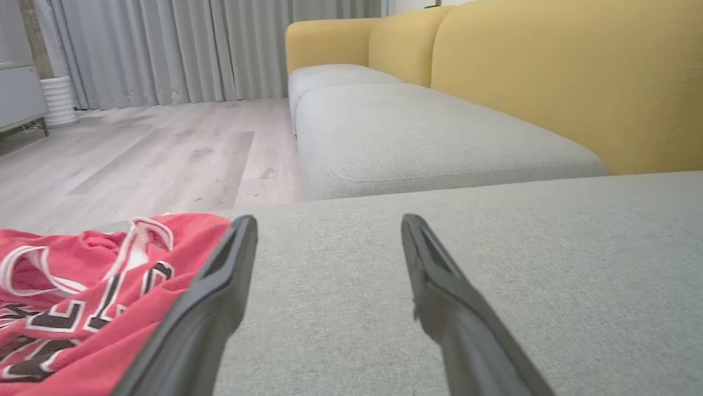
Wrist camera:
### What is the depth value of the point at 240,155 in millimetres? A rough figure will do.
Depth: 1886mm.

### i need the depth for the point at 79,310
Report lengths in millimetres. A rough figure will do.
That's 218mm.

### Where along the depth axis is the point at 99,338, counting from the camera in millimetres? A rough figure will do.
Maybe 197mm.

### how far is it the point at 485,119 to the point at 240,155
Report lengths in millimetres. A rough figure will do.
roughly 1351mm

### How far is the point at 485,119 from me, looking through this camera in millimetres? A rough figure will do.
884mm from the camera.

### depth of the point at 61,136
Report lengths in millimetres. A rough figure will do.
Roughly 2385mm.

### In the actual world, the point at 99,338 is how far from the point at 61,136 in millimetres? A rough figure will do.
My estimate is 2937mm.

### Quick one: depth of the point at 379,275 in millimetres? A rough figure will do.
It's 299mm away.

